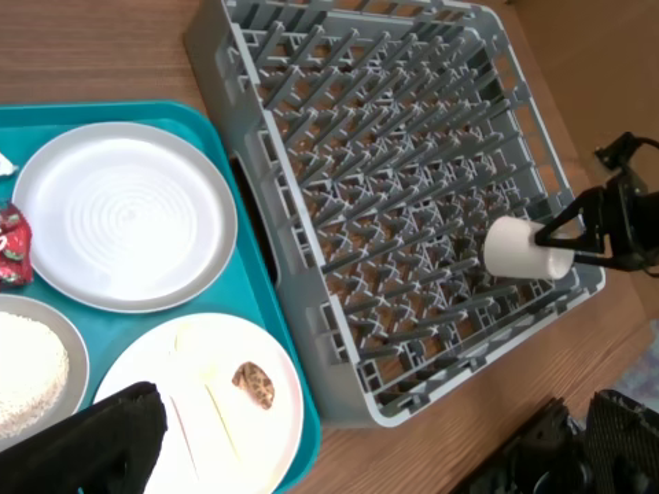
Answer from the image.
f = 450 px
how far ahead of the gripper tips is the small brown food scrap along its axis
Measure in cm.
Approximately 26.3 cm
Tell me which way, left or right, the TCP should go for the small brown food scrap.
Left
